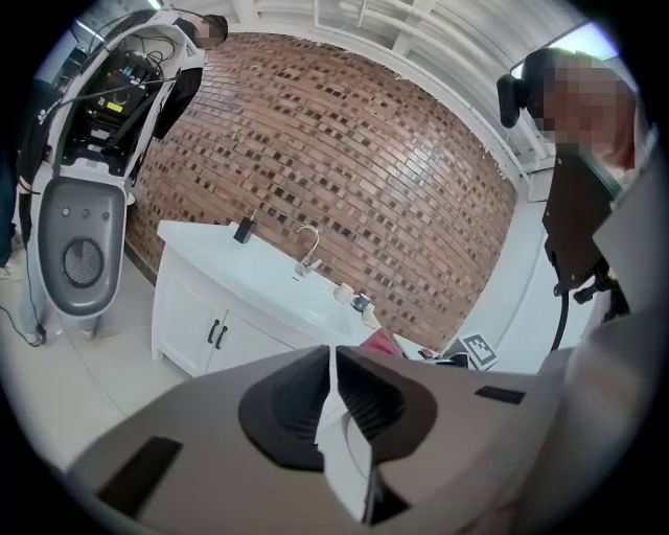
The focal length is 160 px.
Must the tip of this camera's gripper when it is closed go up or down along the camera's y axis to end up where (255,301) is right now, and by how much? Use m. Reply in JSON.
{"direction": "down", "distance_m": 0.057}

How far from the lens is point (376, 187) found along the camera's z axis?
907 millimetres

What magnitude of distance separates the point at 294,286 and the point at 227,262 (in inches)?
12.72

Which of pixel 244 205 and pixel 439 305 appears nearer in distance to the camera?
pixel 244 205

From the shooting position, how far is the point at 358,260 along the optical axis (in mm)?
981

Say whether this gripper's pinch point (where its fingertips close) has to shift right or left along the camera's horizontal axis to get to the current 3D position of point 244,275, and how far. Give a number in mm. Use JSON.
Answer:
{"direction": "left", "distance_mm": 352}

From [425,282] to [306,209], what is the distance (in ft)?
3.166

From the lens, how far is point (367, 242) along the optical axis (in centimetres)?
96.6

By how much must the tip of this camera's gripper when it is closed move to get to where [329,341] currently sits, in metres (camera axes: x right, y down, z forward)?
(-0.021, 0.193, 0.370)

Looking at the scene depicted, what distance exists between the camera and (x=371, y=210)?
930 mm

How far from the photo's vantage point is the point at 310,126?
0.803 meters

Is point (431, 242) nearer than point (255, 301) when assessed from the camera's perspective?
No

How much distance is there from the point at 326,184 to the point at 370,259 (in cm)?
53.8

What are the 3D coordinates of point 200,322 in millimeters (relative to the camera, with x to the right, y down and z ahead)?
(-500, 215, 467)

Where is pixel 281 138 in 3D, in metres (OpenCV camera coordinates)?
(-0.325, -0.793, 0.802)

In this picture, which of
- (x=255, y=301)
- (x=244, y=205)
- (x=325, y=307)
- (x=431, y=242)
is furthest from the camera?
(x=431, y=242)

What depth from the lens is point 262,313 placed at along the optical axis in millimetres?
462

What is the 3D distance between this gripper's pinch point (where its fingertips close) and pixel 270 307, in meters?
0.403

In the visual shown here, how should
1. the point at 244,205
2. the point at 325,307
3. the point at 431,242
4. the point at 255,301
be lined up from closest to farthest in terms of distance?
1. the point at 255,301
2. the point at 325,307
3. the point at 244,205
4. the point at 431,242

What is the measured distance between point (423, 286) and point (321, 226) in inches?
33.21

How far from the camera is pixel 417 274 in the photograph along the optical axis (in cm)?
103.5

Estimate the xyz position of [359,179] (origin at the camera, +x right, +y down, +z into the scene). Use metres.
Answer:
(0.155, -0.527, 0.890)

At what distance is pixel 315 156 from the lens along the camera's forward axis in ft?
2.767

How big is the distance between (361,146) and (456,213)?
2.758 feet

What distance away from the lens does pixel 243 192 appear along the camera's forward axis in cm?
84.6

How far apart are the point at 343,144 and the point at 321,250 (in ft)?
2.245

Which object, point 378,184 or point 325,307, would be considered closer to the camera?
point 325,307
